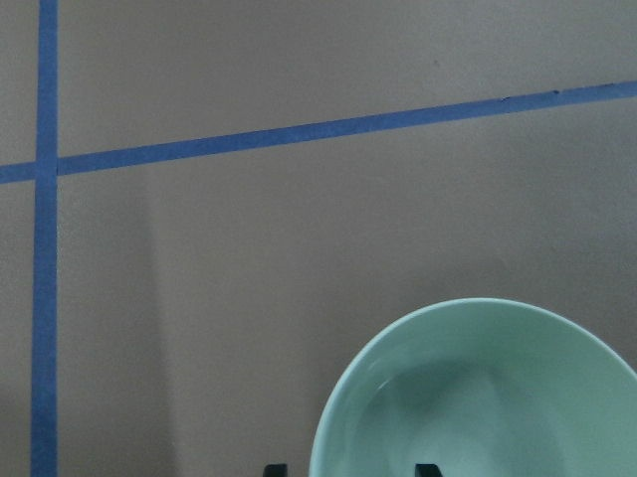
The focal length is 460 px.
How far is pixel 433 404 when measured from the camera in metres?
0.189

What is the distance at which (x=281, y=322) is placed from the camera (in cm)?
19.8

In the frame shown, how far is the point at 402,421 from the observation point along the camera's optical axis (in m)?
0.186

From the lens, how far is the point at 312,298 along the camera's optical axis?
0.203m

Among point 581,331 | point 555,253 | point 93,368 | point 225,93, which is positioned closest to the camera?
point 581,331

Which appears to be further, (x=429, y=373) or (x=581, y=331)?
(x=429, y=373)

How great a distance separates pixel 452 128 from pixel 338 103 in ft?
0.197

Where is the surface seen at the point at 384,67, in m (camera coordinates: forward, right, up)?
(0.251, 0.036, 0.094)

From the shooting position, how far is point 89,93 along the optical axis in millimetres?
233

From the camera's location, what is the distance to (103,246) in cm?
20.5

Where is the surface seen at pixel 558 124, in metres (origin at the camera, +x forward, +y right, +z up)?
(0.244, 0.127, 0.062)

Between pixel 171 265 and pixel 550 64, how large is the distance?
0.756 feet

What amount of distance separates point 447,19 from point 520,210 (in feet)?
0.400

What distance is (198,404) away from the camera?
18.5 cm

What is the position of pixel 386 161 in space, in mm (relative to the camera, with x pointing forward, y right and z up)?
(230, 34, 40)

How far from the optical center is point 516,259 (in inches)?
8.49

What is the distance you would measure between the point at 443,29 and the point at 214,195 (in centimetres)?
16.2

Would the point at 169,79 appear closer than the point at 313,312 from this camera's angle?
No

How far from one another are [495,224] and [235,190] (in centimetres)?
12.5

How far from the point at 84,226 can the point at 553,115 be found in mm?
242

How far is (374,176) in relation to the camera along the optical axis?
0.743 feet

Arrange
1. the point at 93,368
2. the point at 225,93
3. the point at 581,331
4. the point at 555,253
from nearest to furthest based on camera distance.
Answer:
the point at 581,331 → the point at 93,368 → the point at 555,253 → the point at 225,93

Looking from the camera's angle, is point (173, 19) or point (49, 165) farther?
point (173, 19)
